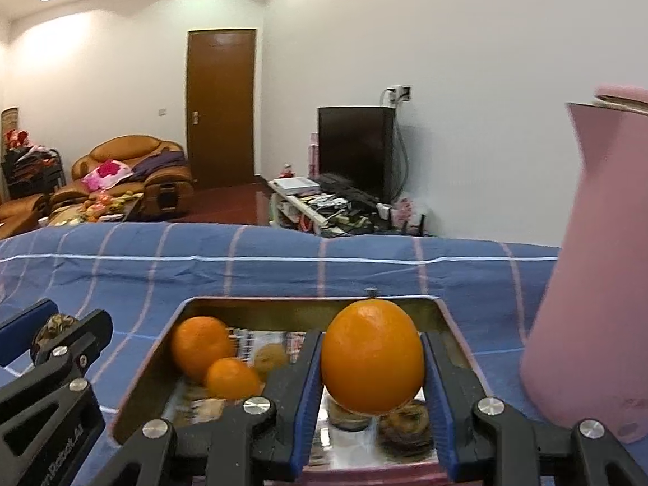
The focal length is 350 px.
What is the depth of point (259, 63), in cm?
379.2
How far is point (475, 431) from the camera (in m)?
0.071
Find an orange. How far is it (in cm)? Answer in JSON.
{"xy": [373, 362], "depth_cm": 9.8}
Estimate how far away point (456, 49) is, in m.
1.203
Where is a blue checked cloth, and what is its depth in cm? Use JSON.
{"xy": [121, 268], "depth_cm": 30.1}
